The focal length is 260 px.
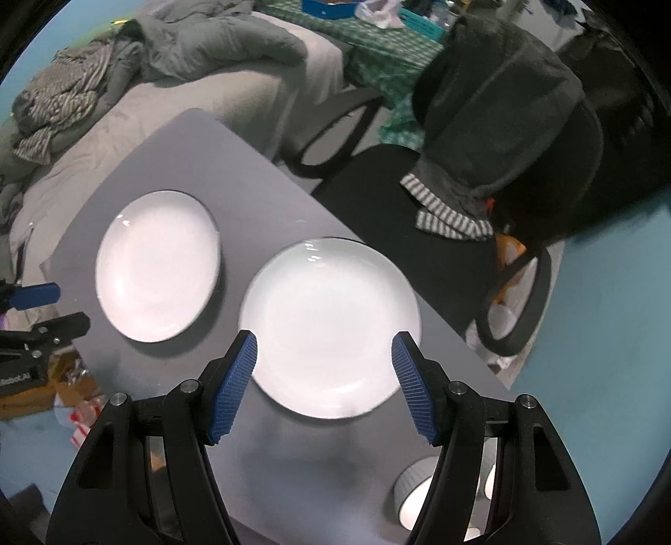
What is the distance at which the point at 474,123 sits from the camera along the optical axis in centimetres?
41.4

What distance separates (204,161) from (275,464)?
38.0cm

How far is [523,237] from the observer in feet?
2.703

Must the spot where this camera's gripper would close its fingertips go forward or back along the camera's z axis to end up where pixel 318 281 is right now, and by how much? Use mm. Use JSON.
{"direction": "forward", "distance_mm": 122}

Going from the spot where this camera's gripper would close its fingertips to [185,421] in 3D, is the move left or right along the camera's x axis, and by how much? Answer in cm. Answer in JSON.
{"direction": "left", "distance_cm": 4.2}

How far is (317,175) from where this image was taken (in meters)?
0.525

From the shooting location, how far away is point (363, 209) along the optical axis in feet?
1.768

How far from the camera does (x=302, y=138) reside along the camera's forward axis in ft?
1.275

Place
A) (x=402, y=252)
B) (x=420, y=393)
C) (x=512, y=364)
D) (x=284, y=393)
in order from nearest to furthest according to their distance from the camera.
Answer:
(x=420, y=393), (x=284, y=393), (x=402, y=252), (x=512, y=364)

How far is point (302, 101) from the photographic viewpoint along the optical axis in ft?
2.649

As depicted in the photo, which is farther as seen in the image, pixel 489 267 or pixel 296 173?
pixel 489 267

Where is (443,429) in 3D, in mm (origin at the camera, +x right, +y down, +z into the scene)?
(35, 46, 60)

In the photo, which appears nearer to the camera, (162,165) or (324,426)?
(324,426)

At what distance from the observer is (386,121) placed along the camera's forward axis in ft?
3.694

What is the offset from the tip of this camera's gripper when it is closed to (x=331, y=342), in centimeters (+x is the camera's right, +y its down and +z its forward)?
(0.5, 3.2, 11.8)

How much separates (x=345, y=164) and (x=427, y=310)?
1.340 feet

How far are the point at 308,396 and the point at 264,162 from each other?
0.892ft

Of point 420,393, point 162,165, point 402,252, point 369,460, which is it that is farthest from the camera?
point 402,252

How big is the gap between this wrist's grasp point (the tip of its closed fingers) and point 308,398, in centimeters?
12.4

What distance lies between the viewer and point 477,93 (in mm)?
360

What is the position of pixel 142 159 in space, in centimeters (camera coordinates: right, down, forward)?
(-26.7, -16.5, 28.0)

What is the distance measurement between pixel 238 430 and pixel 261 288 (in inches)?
6.37

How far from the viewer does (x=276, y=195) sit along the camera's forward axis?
290 millimetres

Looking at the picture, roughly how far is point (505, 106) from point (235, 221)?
542mm

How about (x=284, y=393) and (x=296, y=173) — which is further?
(x=296, y=173)

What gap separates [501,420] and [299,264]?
0.683ft

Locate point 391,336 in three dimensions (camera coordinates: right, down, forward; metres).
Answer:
(0.066, 0.063, 0.245)
